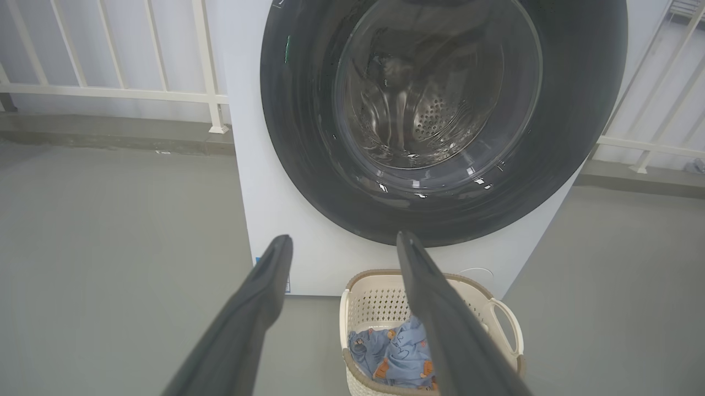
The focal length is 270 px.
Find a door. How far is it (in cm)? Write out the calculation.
Location: (297, 137)
Edge pixels: (266, 123), (606, 123)
Size in the image = 606 - 266 = 340 px
True size: about 48.6 cm
Depth = focal length * true size / size in the image = 270 * 48.6 / 340 = 38.6 cm
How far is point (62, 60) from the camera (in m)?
1.067
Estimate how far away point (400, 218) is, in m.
0.471
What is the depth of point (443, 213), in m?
0.470
